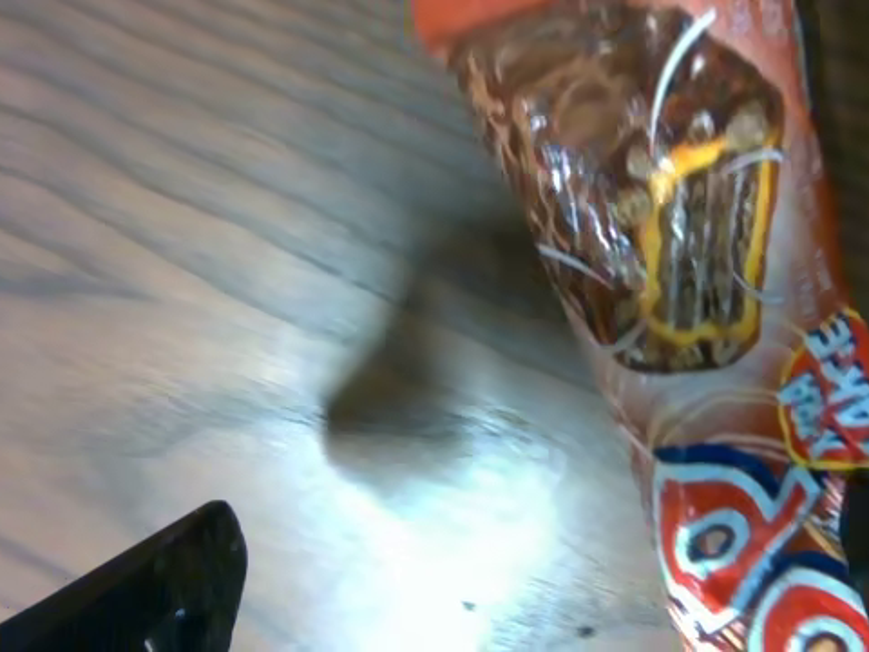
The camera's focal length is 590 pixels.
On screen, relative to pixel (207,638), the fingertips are higher.
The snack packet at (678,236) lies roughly 0.05 metres from the fingertips.
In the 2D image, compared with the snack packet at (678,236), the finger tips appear lower.
